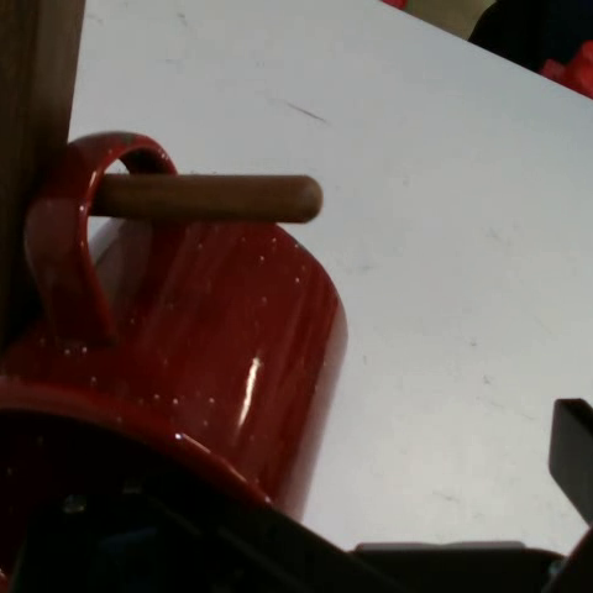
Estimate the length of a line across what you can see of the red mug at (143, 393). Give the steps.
Physical size ≈ 7.5 cm
Endpoints: (26, 333), (307, 478)
Size in the image = √((307 - 26)² + (478 - 333)²) = 316 px
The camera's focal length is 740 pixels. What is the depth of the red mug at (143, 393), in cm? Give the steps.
Depth = focal length · physical size / size in the image = 740 · 7.5 / 316 = 17.6 cm
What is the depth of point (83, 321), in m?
0.16
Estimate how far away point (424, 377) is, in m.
0.35
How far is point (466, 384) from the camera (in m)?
0.35
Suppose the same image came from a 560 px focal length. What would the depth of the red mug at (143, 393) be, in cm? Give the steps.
Depth = focal length · physical size / size in the image = 560 · 7.5 / 316 = 13.3 cm
